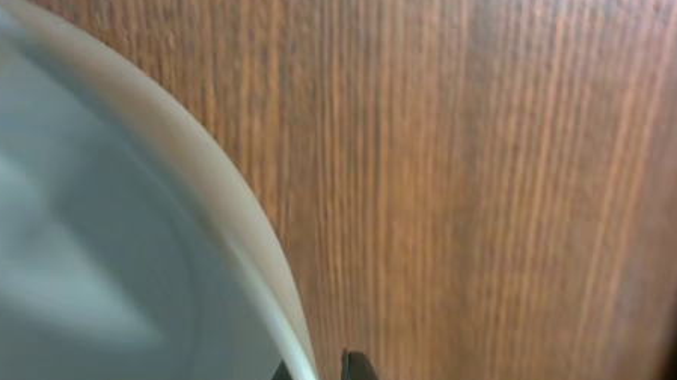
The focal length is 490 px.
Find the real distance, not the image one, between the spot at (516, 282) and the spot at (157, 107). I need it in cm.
~10.8cm
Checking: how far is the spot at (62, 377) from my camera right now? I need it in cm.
~12.9cm
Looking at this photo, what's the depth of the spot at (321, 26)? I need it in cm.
~11.3cm
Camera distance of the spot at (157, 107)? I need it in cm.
~11.1cm
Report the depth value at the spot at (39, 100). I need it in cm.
~10.6cm
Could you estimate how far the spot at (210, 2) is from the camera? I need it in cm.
~10.9cm
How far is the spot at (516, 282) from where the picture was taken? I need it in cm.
~14.2cm
